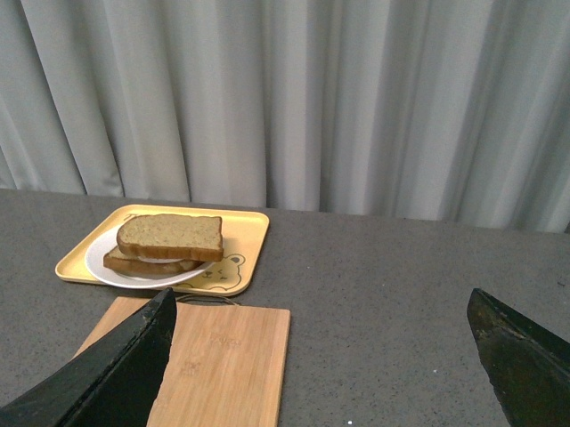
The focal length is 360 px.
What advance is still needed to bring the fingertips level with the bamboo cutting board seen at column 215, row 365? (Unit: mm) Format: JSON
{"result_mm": 175}
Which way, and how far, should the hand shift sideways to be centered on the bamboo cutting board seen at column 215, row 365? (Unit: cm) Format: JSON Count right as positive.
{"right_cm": -8.5}
